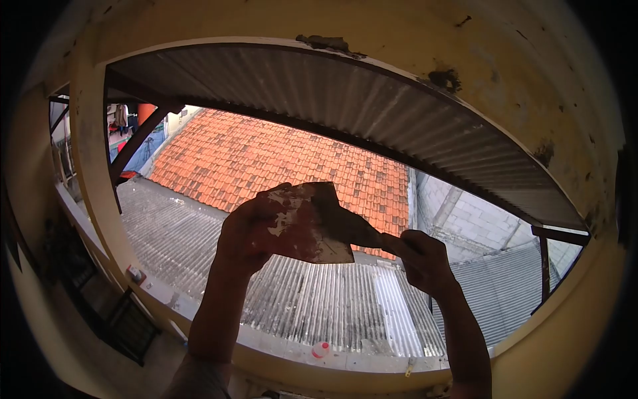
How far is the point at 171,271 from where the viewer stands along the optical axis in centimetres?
208.5

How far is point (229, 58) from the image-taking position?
569mm

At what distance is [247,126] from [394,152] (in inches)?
210.02

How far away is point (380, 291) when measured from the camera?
2.929 meters

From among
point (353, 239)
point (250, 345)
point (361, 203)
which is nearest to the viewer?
point (353, 239)

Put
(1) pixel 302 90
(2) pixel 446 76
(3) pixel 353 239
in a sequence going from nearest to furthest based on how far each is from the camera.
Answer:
(3) pixel 353 239 < (2) pixel 446 76 < (1) pixel 302 90

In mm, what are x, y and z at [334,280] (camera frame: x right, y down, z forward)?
(277, 1351, 3151)

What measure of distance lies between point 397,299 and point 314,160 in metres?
3.661

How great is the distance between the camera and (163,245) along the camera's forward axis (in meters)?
2.498

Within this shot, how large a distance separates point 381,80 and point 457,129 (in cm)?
34.1

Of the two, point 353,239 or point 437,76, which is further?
point 437,76

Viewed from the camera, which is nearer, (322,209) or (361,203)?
(322,209)

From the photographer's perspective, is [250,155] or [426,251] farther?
[250,155]

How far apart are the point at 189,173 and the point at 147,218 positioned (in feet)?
5.657

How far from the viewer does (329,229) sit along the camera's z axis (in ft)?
0.872

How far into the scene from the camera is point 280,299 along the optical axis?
245.9 cm

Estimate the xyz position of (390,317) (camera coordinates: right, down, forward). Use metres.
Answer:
(1.055, 1.756, 2.498)

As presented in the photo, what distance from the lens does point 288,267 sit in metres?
3.213

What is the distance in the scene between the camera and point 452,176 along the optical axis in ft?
3.812

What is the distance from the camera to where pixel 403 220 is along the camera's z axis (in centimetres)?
454.6

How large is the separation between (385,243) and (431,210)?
520.8cm

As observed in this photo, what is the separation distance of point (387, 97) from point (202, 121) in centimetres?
673.8

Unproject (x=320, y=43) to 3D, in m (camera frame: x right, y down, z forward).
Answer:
(0.006, -0.288, 0.306)
